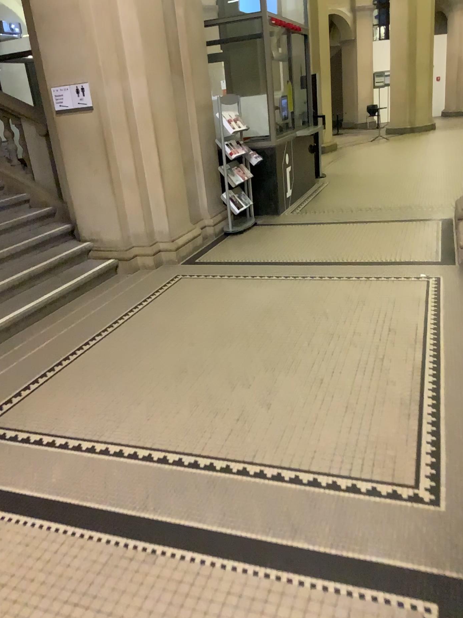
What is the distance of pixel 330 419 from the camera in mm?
2681

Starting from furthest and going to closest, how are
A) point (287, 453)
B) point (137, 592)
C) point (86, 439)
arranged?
point (86, 439) → point (287, 453) → point (137, 592)

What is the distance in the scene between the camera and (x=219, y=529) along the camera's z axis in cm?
206

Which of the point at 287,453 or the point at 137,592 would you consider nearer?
the point at 137,592

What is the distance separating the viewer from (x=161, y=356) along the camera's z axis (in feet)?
11.7

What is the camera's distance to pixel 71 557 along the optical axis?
202 cm

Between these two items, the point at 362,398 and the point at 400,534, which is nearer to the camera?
the point at 400,534

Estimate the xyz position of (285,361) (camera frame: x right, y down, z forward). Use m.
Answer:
(0.33, 0.32, 3.32)

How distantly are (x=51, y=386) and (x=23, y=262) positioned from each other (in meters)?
1.96

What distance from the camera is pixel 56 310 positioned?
4523 millimetres

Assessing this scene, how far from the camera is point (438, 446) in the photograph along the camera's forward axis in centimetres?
237

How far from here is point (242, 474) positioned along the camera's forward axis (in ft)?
7.77

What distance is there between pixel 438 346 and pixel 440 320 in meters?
0.41

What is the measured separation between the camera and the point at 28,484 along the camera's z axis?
8.06ft

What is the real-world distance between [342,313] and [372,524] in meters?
2.08

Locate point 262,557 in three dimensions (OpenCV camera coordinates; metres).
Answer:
(0.11, 0.89, 1.92)

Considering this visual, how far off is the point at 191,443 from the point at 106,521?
0.58m

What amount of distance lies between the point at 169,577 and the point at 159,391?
4.38 feet

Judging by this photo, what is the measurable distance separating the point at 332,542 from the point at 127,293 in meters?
3.27

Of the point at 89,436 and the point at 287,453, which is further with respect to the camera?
the point at 89,436

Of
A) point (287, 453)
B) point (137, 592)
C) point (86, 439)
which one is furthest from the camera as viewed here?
point (86, 439)

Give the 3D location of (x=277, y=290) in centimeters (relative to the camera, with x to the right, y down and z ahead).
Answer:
(39, -16, 451)

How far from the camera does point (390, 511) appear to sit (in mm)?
2062
